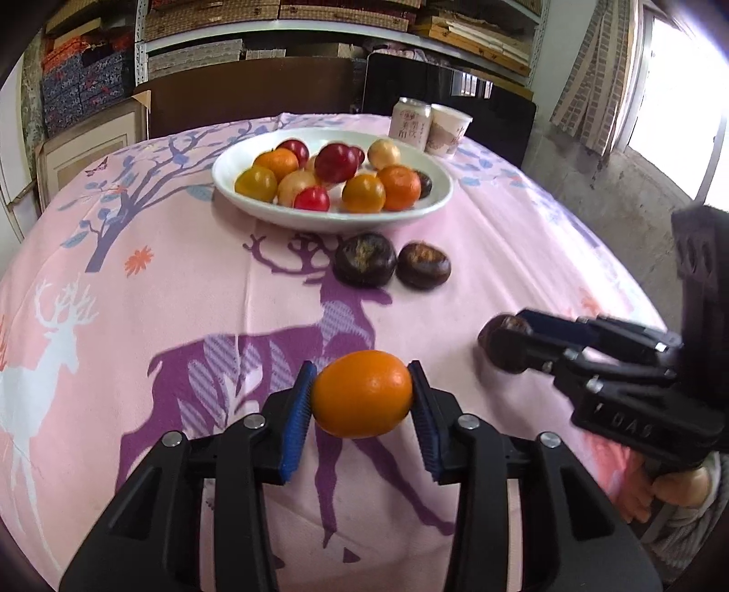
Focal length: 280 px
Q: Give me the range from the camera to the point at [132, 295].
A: About 161 millimeters.
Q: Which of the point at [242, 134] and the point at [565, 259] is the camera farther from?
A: The point at [242, 134].
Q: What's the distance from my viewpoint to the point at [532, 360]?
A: About 120 millimeters.
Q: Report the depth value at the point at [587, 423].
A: About 77 millimeters.
